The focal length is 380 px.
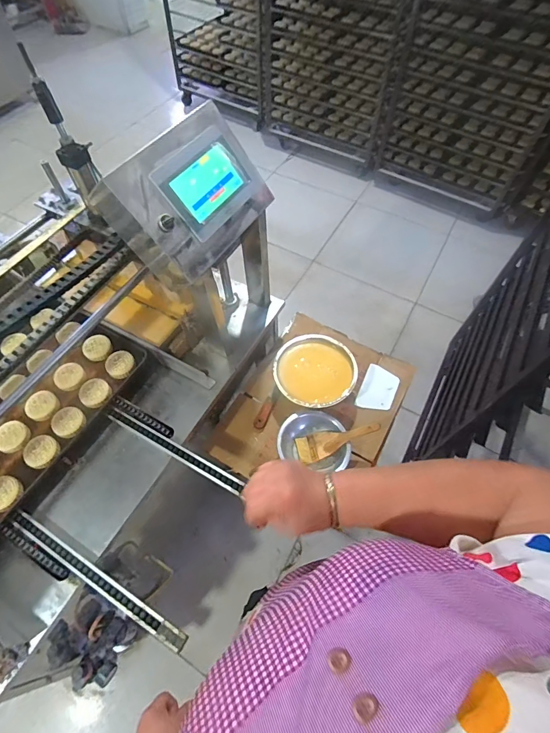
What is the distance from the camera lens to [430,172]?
2.41 metres

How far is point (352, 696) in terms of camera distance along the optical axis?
22.8 centimetres

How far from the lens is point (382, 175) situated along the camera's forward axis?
2555 millimetres

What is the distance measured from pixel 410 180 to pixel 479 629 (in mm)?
2775

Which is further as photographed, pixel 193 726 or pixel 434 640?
pixel 193 726

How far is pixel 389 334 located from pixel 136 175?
62.67 inches

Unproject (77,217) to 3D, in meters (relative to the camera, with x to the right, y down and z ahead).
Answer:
(-0.476, -0.359, 0.906)

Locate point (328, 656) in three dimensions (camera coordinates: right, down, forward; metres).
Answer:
(0.036, 0.196, 0.255)

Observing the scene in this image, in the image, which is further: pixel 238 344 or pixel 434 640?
pixel 238 344

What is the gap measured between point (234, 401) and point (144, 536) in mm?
610

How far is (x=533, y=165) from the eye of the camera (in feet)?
6.79

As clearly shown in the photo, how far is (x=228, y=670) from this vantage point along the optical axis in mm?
293

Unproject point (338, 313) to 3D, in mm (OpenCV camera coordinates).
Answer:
(352, -297, 2099)

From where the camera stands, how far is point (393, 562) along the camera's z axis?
33.4 centimetres

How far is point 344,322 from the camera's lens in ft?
6.88

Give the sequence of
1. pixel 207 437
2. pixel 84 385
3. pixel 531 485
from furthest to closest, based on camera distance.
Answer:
1. pixel 207 437
2. pixel 84 385
3. pixel 531 485

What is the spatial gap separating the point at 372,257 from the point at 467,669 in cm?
255.5

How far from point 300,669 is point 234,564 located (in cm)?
121.9

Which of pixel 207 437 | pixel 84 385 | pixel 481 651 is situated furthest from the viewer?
pixel 207 437

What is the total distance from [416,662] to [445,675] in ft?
0.06

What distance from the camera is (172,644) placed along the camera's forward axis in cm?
68.7

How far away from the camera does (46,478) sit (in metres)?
0.85
